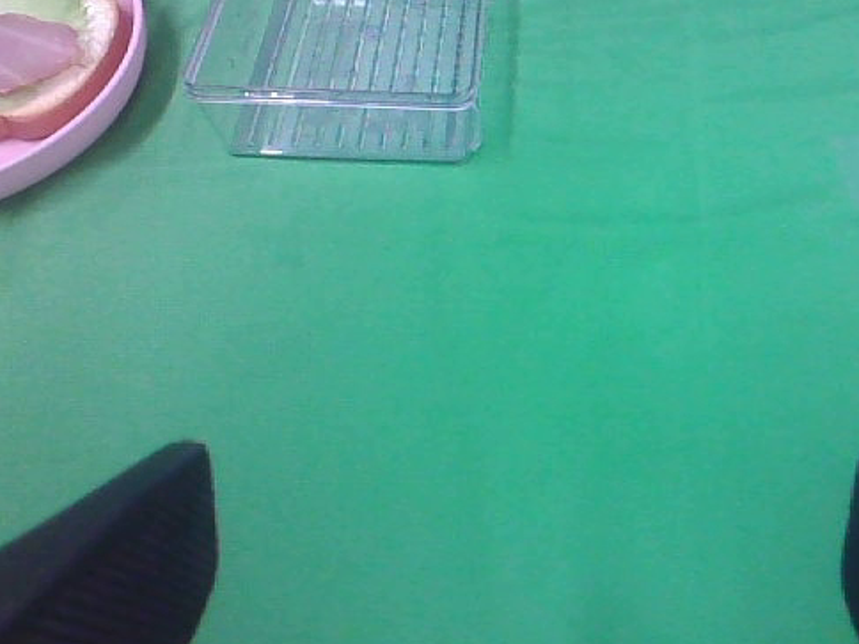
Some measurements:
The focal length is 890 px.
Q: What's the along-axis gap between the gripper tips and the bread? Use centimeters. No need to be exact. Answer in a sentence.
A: Counting only the direction the gripper points, the bread is ahead of the jaw tips by 32 centimeters.
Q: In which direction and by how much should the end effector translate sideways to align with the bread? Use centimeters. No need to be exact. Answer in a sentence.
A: Relative to the jaws, the side-to-side position of the bread is 23 centimeters left.
